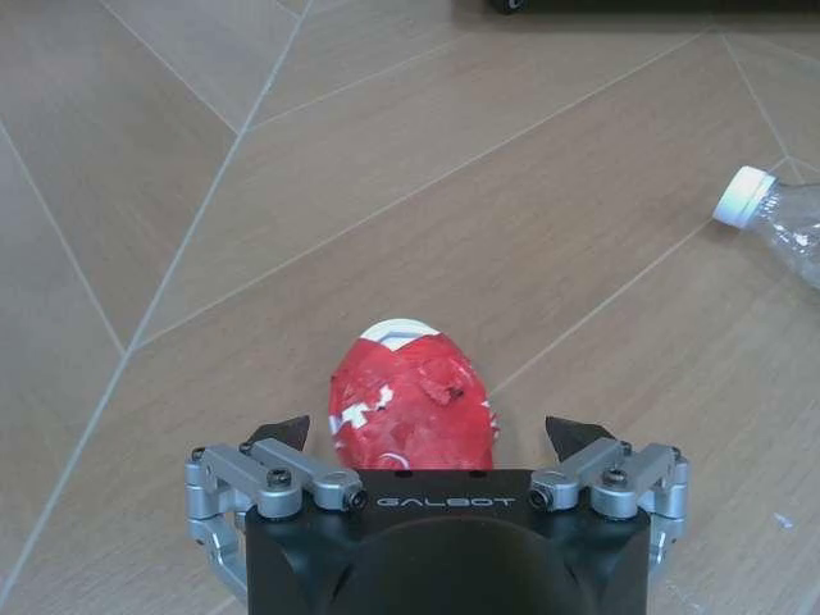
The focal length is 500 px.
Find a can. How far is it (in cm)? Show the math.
Location: (410, 404)
Edges: (328, 395), (487, 395)
Span in pixels = 487 - 328 = 159 px
True span ≈ 7.0 cm
Depth = focal length · true span / span in pixels = 500 · 7.0 / 159 = 22.0 cm
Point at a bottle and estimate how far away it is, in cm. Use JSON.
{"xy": [775, 224], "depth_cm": 27.6}
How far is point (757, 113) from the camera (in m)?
0.384
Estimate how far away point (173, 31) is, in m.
0.495
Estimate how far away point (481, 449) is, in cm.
20.3
